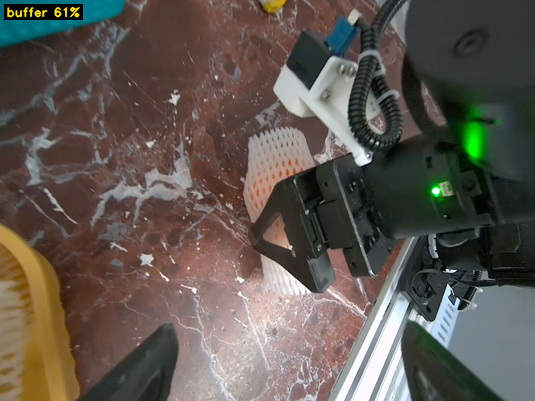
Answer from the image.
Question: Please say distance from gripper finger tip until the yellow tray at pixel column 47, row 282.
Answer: Roughly 13.3 cm.

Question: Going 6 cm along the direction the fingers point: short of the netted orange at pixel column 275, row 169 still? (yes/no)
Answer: Yes.

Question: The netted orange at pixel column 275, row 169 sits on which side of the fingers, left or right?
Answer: Left.

